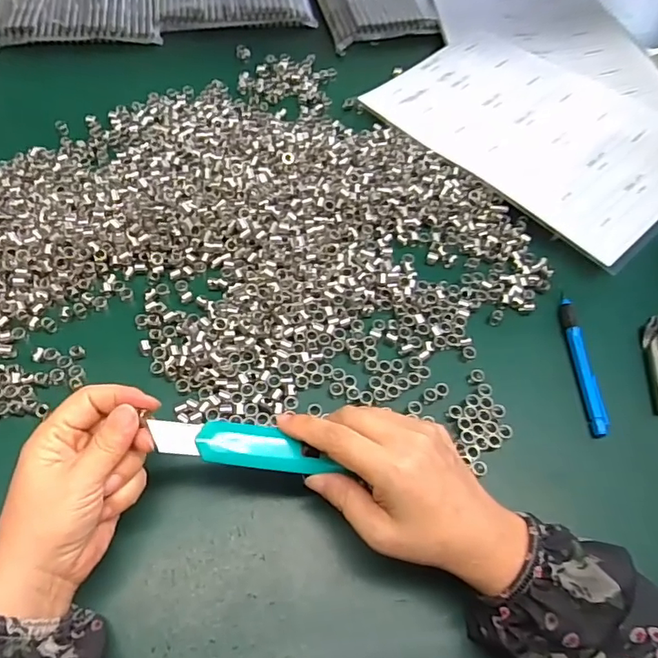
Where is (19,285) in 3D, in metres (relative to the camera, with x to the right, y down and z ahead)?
(-0.246, -0.034, 0.392)

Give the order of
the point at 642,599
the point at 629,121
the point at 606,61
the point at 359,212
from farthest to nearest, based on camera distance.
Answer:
1. the point at 606,61
2. the point at 629,121
3. the point at 359,212
4. the point at 642,599

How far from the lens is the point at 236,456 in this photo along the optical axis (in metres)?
0.289

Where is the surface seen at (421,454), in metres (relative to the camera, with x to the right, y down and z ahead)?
(0.049, 0.069, 0.277)

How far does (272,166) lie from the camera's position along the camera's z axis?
1.560ft

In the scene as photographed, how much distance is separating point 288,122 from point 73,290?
0.274m

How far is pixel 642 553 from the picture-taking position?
0.369 meters

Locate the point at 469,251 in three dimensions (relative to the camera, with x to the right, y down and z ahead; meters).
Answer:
(0.123, -0.068, 0.469)

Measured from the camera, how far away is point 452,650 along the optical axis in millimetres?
305

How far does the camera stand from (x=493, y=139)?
52.6 centimetres

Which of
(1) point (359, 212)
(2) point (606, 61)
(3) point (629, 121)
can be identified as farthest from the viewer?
(2) point (606, 61)

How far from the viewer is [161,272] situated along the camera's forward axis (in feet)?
1.387

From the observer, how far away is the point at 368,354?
1.315ft

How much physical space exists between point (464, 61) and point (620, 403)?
416 mm

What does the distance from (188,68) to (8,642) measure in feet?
1.896

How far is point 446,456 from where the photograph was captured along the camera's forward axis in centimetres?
29.4

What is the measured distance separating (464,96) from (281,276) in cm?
31.1

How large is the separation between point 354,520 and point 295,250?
0.762 ft

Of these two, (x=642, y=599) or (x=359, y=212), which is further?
(x=359, y=212)

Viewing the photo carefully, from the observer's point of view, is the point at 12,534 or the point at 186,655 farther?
the point at 186,655

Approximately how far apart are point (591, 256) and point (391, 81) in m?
0.288

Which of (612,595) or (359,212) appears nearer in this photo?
(612,595)

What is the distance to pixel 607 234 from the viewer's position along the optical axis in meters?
0.469
